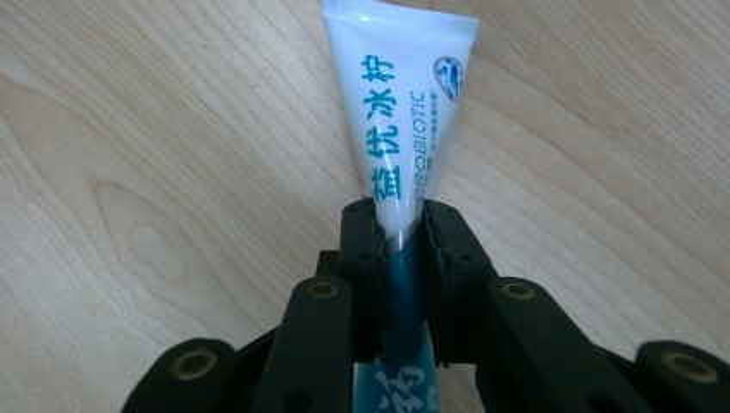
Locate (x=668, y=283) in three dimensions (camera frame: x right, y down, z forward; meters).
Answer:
(0.098, 0.025, 0.120)

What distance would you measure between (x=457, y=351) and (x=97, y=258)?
11.9cm

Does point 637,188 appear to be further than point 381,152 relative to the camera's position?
Yes

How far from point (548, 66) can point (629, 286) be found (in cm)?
7.7

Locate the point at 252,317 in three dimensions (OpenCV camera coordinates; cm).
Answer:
(-3.7, 3.6, 12.2)

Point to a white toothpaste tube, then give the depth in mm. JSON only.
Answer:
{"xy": [398, 112], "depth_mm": 87}

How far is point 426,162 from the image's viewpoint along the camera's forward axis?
0.089 meters

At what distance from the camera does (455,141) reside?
0.409ft

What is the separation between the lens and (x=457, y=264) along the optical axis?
2.92 inches

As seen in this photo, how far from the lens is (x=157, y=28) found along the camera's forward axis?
0.131 m

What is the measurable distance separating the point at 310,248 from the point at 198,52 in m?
0.079

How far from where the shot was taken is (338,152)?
4.94 inches

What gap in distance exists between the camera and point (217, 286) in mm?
123

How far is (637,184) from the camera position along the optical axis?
0.400 feet

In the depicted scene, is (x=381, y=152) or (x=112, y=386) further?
(x=112, y=386)

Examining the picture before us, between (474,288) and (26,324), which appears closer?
(474,288)

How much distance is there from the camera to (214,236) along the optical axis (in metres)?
0.124

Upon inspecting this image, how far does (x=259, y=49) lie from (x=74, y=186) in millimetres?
78
